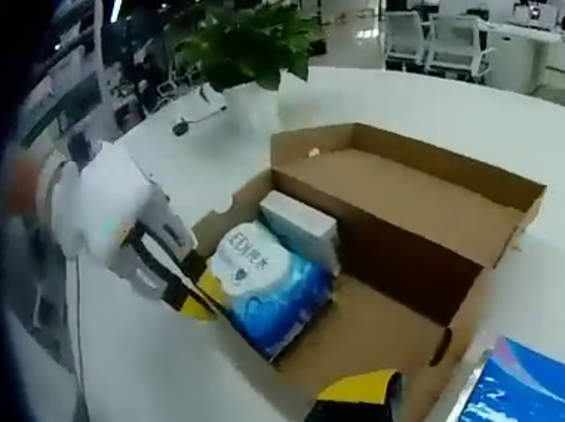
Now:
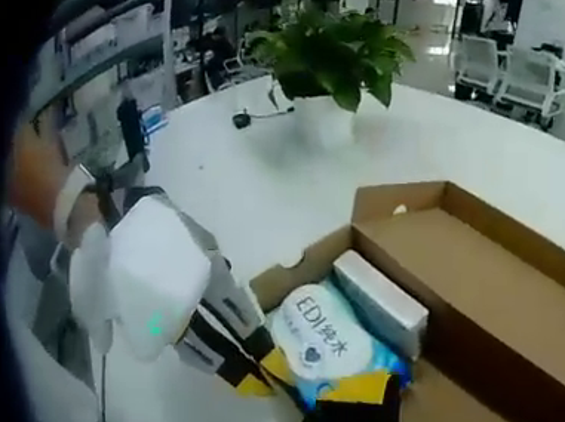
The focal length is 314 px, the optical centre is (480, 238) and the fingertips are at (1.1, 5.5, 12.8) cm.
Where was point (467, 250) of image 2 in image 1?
[373, 170]
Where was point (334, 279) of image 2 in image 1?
[262, 217]
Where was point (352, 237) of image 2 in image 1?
[273, 178]
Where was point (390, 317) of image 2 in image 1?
[304, 232]
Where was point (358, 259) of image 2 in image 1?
[279, 196]
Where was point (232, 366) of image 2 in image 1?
[174, 290]
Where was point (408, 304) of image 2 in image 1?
[321, 219]
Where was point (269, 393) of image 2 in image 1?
[209, 316]
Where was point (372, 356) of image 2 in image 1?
[290, 265]
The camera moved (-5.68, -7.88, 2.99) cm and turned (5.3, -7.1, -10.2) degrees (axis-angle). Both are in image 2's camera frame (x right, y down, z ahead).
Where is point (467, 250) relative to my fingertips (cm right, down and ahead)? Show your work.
Match in image 1: (373, 170)
Lens distortion: too large to triangulate
Estimated depth ≈ 35.1 cm
Right of the camera = (x - centre x) × depth / focal length = (467 - 480) × 35.1 / 314 = -1.5 cm
Down from the camera = (y - centre y) × depth / focal length = (250 - 238) × 35.1 / 314 = 1.3 cm
Offset = (right, down, depth) - fingertips = (-1.5, 1.3, 35.1) - (1.1, 5.5, 12.8) = (-2.6, -4.2, 22.3) cm
Between the fingers? no
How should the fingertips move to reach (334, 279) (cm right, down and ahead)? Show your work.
Match in image 1: (262, 217)
Lens distortion: too large to triangulate
Estimated depth ≈ 30.9 cm
Right of the camera ≈ -15.8 cm
Down from the camera ≈ 4.4 cm
Offset = (right, down, depth) - fingertips = (-15.8, 4.4, 30.9) - (1.1, 5.5, 12.8) = (-16.9, -1.1, 18.1) cm
Between the fingers? no
